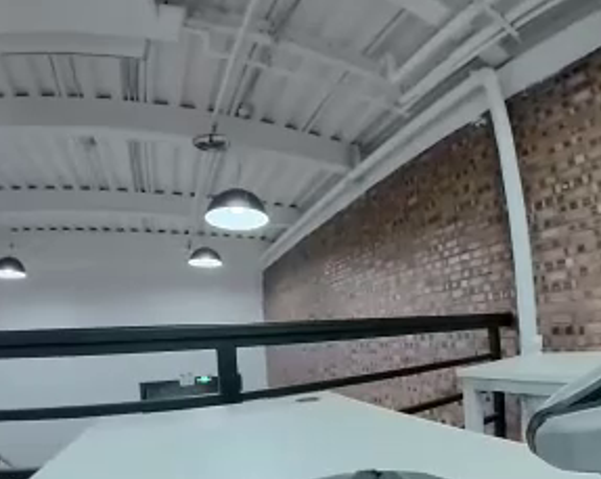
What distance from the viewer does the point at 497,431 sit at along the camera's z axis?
4.392 ft

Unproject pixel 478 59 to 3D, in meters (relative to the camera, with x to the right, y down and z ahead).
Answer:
(1.163, -1.352, 1.969)

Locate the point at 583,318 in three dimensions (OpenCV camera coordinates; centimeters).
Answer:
(144.0, 34.0, 118.0)

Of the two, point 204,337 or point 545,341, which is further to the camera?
point 545,341

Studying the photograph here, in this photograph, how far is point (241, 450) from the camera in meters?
0.41

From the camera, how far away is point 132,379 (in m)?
5.05

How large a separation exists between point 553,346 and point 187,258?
5.81 metres

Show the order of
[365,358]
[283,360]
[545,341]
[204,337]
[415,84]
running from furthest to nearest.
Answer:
[283,360] > [365,358] > [415,84] > [545,341] > [204,337]

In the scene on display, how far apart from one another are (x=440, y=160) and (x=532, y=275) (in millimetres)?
1244

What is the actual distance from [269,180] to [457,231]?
298.3cm

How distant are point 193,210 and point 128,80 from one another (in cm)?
242.4

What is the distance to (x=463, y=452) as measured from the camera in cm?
29.2

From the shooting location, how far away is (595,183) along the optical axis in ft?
4.07

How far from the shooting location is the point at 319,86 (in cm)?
282.0

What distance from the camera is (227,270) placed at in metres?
6.04

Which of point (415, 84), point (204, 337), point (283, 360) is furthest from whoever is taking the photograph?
point (283, 360)

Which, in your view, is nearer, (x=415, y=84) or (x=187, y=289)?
(x=415, y=84)

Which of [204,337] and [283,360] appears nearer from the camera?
[204,337]

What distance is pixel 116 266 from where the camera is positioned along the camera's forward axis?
17.645 ft

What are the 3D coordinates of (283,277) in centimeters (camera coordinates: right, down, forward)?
(-30.4, 65.1, 562.9)

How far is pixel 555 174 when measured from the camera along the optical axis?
146.6 centimetres

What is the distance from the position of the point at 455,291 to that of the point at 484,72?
1.55m

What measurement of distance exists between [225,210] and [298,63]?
1278mm
